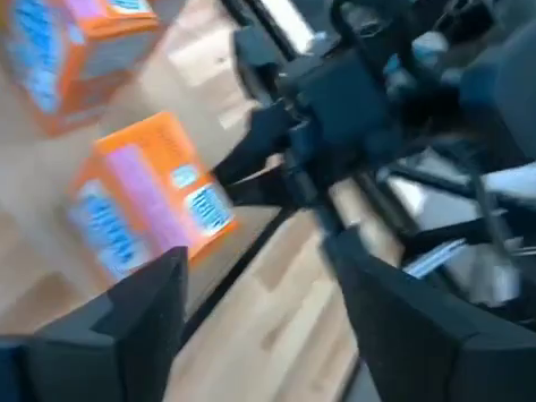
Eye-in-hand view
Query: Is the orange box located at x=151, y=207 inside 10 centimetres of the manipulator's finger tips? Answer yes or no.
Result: Yes.
